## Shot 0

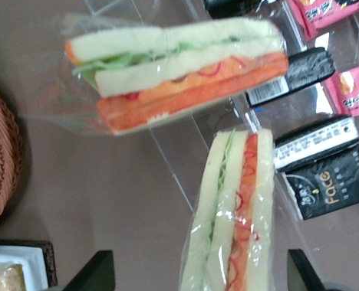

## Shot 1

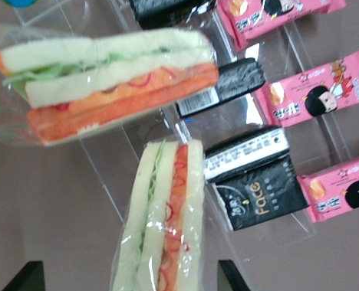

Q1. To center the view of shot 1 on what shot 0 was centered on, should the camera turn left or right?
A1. left

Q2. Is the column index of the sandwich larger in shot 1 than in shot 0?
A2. no

